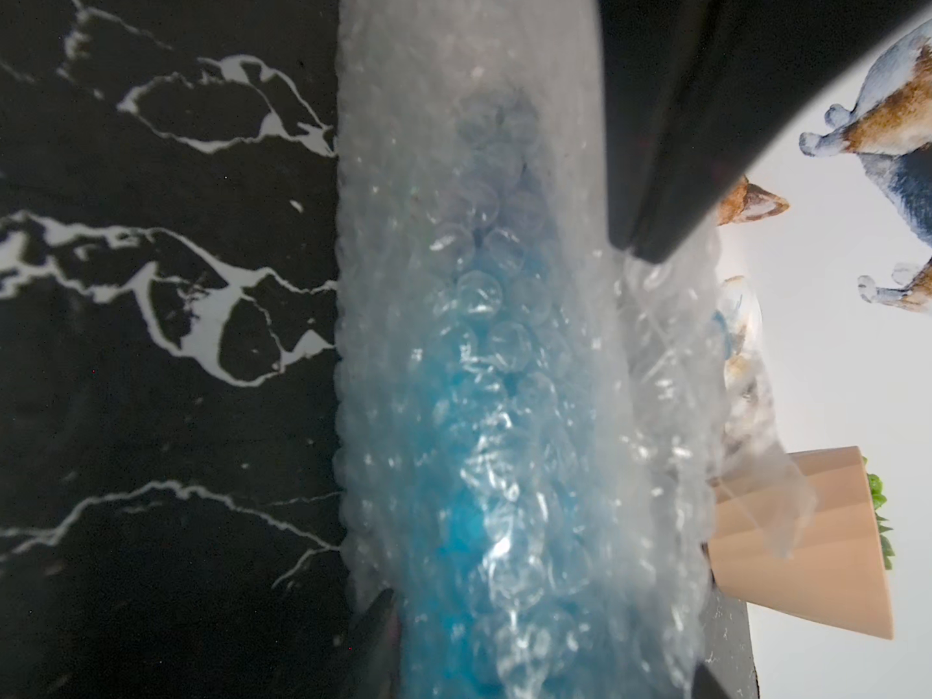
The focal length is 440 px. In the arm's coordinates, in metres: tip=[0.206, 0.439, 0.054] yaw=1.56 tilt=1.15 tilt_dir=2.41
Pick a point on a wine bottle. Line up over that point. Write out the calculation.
Wine bottle: at (478, 540)
Spot straight below the gripper: (398, 590)
Gap right in the picture ≈ -0.023 m (as if seen from straight overhead; perspective puts the point's pixel right of the landing spot)
Gap up in the picture ≈ 0.015 m
Picture right, in the arm's axes = (cos(yaw), sin(yaw)) = (cos(1.56), sin(1.56)) = (0.011, 1.000)
Picture up, in the arm's axes = (-sin(yaw), cos(yaw)) = (-1.000, 0.011)
Move = gap right * picture right + gap up * picture up = -0.023 * (0.011, 1.000) + 0.015 * (-1.000, 0.011) = (-0.015, -0.023) m
Target = tip + move = (0.206, 0.439) + (-0.015, -0.023) = (0.191, 0.416) m
Length of the move = sqrt((-0.015)^2 + (-0.023)^2) = 0.027 m
Lined up before moving (within 0.02 m)? 0.027 >= 0.02, so no
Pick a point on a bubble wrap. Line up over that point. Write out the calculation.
Bubble wrap: at (520, 404)
Spot straight below the gripper: (398, 590)
Gap right in the picture ≈ -0.017 m (as if seen from straight overhead; perspective puts the point's pixel right of the landing spot)
Gap up in the picture ≈ 0.038 m
Picture right, in the arm's axes = (cos(yaw), sin(yaw)) = (cos(1.56), sin(1.56)) = (0.011, 1.000)
Picture up, in the arm's axes = (-sin(yaw), cos(yaw)) = (-1.000, 0.011)
Move = gap right * picture right + gap up * picture up = -0.017 * (0.011, 1.000) + 0.038 * (-1.000, 0.011) = (-0.038, -0.017) m
Target = tip + move = (0.206, 0.439) + (-0.038, -0.017) = (0.168, 0.422) m
Length of the move = sqrt((-0.038)^2 + (-0.017)^2) = 0.042 m
Lined up before moving (within 0.02 m)? 0.042 >= 0.02, so no
